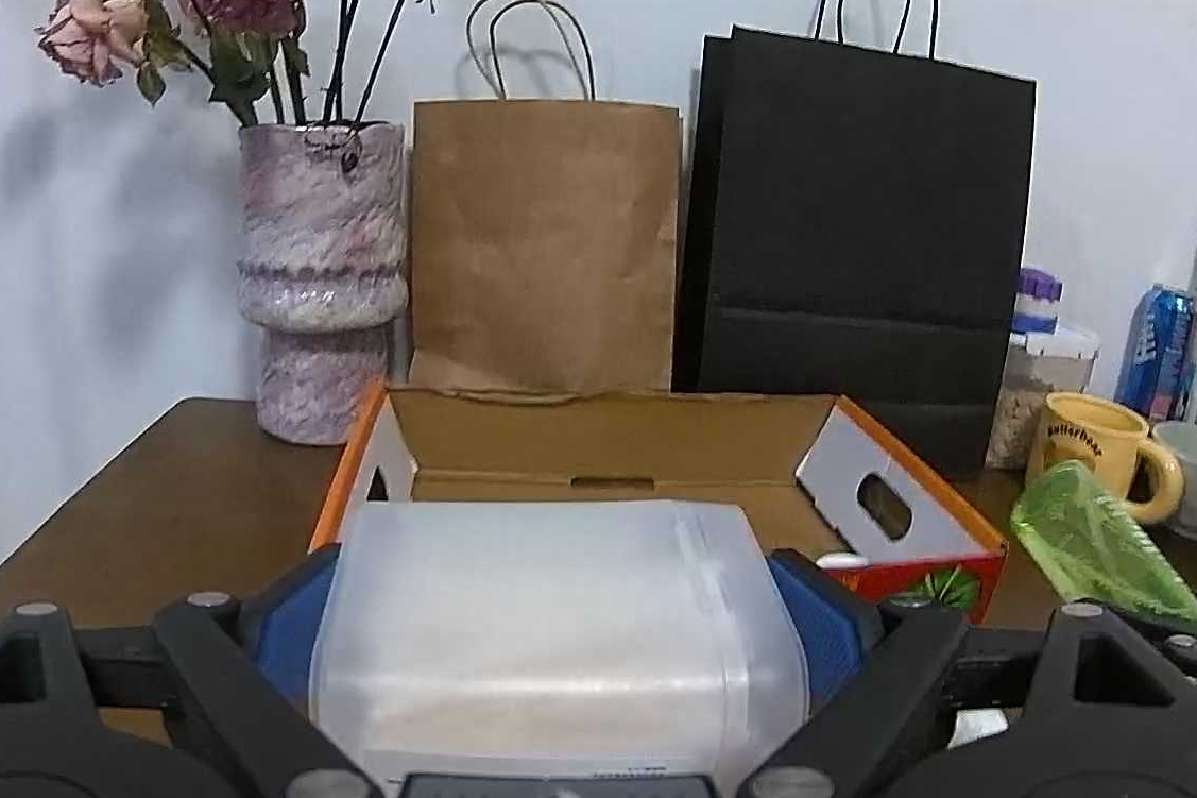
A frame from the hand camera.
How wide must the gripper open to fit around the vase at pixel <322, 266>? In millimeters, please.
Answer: 126 mm
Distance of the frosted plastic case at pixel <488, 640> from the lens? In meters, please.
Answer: 0.104 m
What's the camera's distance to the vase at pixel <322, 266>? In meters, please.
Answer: 0.532 m
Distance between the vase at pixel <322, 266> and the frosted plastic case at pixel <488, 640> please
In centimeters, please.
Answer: 46.8 cm
